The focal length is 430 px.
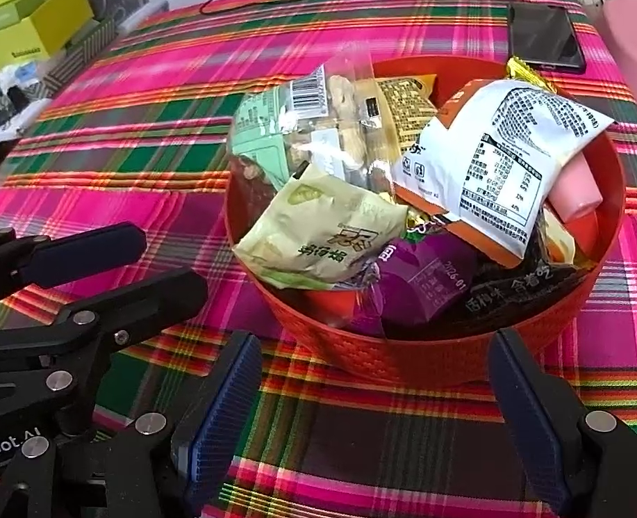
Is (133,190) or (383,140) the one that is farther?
(133,190)

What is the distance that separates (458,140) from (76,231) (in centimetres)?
32.6

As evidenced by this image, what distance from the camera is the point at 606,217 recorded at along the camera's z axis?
191 mm

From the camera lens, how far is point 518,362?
3.61 inches

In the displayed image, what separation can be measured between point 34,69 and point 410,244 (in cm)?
73.8

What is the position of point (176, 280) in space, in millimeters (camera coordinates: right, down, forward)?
(-49, 8, 141)

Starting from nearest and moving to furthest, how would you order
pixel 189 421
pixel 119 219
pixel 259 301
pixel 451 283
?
pixel 189 421
pixel 451 283
pixel 259 301
pixel 119 219

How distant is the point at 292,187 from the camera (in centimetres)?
16.7

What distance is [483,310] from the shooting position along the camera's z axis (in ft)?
0.560

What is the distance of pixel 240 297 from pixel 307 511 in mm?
129

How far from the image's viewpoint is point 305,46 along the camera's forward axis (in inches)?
17.30

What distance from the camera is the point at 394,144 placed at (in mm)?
229

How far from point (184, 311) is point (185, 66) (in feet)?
1.465

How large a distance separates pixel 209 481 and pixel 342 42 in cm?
45.6

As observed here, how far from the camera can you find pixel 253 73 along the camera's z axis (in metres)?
0.425

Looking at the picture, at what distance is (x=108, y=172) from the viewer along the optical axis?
37.8cm

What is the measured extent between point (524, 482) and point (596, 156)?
177mm

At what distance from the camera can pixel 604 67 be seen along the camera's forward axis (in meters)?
0.312

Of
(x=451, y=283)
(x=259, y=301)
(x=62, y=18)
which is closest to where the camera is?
(x=451, y=283)

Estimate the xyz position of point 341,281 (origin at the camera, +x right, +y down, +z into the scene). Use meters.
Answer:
(0.011, 0.011, 0.207)

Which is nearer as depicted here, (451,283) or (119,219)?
(451,283)

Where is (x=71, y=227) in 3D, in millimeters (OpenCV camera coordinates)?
(-228, -24, 344)

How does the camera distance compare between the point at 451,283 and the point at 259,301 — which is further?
the point at 259,301
